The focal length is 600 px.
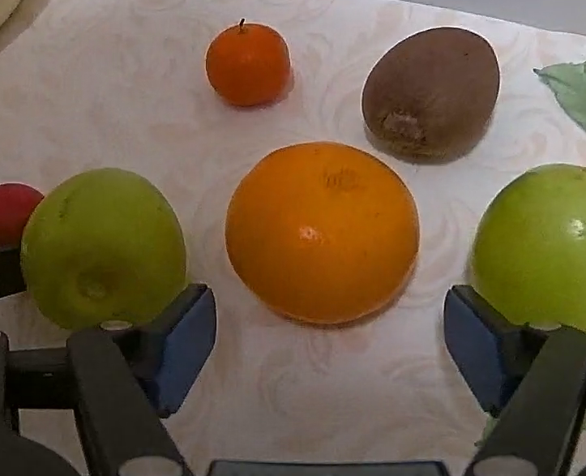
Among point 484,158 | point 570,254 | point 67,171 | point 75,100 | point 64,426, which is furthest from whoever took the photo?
point 75,100

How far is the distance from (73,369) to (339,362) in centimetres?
11.0

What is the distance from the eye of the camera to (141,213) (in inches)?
6.80

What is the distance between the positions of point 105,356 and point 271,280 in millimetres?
88

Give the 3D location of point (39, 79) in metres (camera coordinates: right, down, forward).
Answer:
(-0.133, -0.079, 0.287)

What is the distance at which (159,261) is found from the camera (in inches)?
6.84

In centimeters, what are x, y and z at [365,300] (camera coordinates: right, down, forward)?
(2.0, 1.8, 17.0)

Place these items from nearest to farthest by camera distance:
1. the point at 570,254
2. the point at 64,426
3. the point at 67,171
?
the point at 570,254 → the point at 64,426 → the point at 67,171

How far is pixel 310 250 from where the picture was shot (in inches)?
6.51

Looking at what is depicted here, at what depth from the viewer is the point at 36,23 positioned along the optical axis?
320mm

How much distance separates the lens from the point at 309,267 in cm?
16.6

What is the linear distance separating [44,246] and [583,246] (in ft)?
0.490

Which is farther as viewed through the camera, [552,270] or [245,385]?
[245,385]

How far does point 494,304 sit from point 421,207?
6.1 centimetres

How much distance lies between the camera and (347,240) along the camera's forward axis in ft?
0.537

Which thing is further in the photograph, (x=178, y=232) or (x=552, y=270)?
(x=178, y=232)

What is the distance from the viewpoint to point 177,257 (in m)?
0.181

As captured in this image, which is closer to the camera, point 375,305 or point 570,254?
point 570,254

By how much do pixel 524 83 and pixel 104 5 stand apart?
23.4cm

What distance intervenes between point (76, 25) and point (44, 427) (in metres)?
0.231

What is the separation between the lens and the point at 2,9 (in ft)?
0.986

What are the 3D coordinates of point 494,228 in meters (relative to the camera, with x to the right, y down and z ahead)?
(0.057, -0.002, 0.166)

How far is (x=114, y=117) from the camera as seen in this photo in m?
0.262
